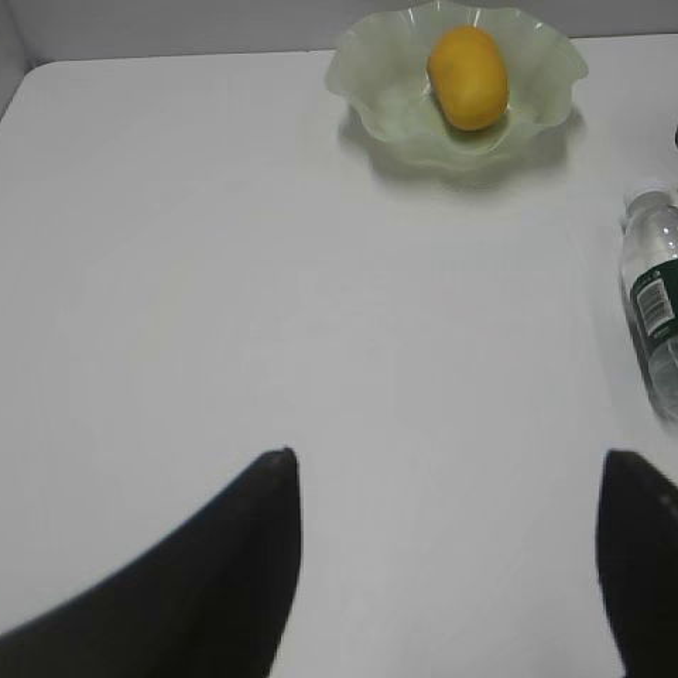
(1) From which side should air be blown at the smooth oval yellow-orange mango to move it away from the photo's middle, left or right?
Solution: left
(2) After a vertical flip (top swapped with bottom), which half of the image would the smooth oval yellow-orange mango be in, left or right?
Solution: right
